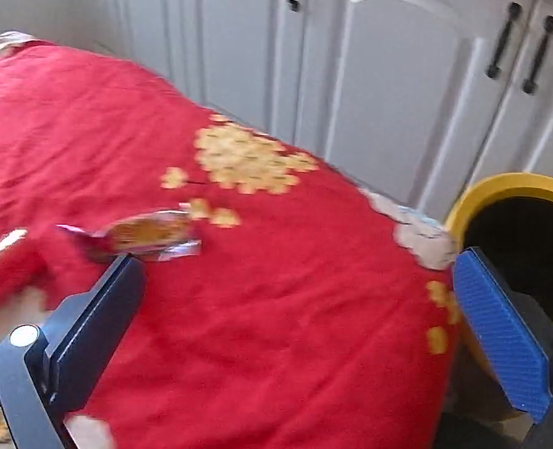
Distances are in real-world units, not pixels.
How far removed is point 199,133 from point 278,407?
20.8 centimetres

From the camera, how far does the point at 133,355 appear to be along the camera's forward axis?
18.6 centimetres

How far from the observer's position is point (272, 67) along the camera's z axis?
786mm

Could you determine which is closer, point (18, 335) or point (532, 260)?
point (18, 335)

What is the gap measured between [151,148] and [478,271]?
0.840 feet

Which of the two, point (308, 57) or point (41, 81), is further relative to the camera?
point (308, 57)

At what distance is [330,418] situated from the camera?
0.564ft

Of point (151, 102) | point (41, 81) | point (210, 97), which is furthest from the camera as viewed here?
point (210, 97)

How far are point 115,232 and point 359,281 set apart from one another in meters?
0.147

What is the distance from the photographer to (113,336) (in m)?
0.094

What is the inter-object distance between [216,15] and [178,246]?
758 mm

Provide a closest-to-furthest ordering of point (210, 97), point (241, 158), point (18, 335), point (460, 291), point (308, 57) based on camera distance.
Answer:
point (18, 335), point (460, 291), point (241, 158), point (308, 57), point (210, 97)

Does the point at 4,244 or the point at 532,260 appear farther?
the point at 532,260

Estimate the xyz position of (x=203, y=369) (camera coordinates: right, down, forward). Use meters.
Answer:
(-0.038, 0.077, 0.187)

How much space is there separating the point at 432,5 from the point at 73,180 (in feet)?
1.802

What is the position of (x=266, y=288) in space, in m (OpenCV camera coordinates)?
(-0.006, 0.038, 0.222)

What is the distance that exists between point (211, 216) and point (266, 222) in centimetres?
3.8

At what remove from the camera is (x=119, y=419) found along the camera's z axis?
162mm

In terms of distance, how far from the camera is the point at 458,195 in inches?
26.67

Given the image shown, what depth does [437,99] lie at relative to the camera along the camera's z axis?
58.5 cm

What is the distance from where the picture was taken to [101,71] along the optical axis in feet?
1.144

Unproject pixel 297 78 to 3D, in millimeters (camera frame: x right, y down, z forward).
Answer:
(43, -305, 759)

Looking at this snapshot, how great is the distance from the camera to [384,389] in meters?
0.183
